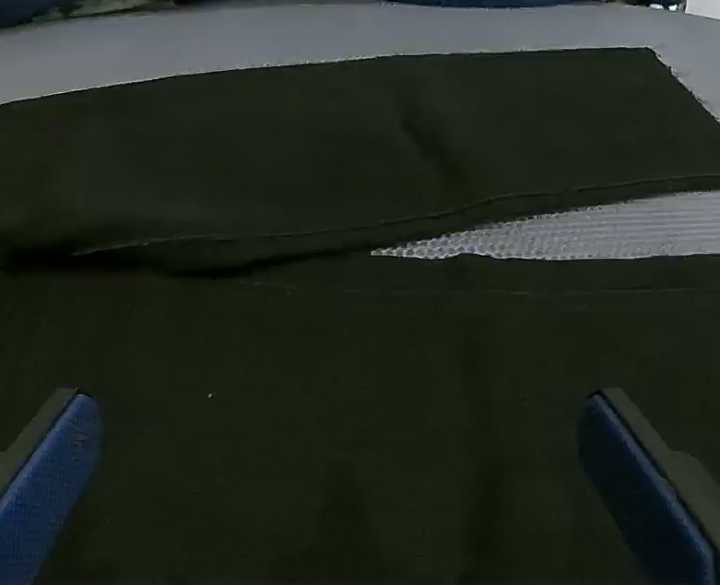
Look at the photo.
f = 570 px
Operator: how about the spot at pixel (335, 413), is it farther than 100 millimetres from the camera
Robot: yes
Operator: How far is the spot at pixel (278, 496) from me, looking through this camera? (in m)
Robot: about 0.233 metres
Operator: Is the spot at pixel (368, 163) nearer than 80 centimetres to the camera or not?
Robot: yes
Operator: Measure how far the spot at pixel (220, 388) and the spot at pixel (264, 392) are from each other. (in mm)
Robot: about 21 millimetres
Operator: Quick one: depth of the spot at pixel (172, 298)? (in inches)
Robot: about 11.5 inches
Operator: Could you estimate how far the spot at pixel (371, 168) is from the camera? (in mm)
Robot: about 357 millimetres
